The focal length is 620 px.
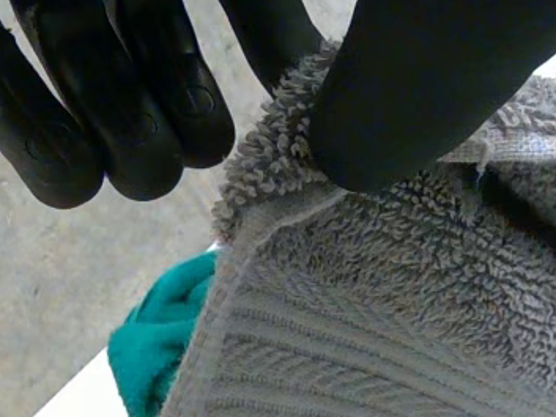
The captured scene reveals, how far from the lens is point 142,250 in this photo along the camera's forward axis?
0.686 m

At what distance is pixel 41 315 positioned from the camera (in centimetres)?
63.2

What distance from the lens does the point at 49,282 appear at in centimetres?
63.4

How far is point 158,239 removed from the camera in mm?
696

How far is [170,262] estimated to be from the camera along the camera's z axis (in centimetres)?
70.6

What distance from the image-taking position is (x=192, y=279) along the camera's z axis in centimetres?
51.6

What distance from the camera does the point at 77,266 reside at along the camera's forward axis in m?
0.649

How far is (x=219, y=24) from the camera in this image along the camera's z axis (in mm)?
714

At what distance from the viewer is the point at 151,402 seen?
16.96 inches
